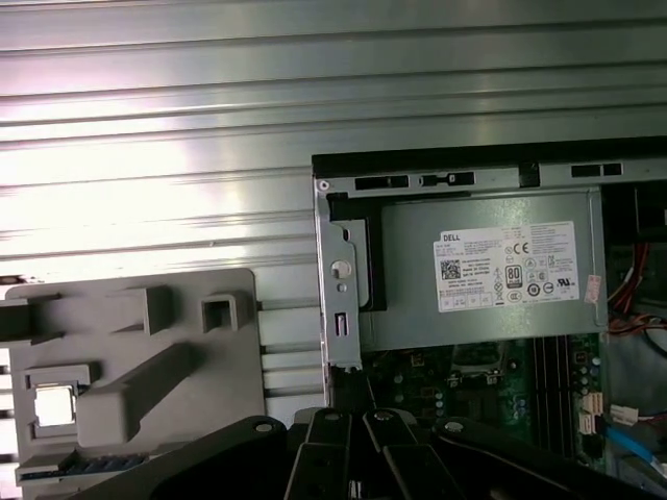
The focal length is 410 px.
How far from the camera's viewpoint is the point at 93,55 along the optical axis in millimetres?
364

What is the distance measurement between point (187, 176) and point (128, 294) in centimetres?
11.5

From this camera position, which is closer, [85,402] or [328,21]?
[85,402]

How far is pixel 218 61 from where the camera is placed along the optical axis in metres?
0.367

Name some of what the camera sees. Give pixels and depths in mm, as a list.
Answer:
- grey fixture tray (137, 345): 362 mm
- cpu (55, 404): 347 mm
- ribbed metal tabletop (157, 125): 367 mm

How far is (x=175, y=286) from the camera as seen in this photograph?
36.5cm

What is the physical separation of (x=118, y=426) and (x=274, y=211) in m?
0.209

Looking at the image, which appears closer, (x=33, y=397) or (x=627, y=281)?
(x=627, y=281)

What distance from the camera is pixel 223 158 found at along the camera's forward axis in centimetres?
36.9

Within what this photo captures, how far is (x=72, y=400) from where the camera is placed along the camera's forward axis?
0.349 metres

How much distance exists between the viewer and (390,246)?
0.216m

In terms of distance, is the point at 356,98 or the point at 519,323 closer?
the point at 519,323

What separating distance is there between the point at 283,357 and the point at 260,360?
0.021 meters

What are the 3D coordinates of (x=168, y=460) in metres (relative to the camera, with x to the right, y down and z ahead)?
(-0.035, 0.044, 0.088)

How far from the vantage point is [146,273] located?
0.369 metres

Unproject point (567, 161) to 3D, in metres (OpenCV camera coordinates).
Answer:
(0.121, -0.049, 0.210)

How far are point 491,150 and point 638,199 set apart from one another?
0.300 ft

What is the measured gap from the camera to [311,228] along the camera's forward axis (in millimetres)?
372
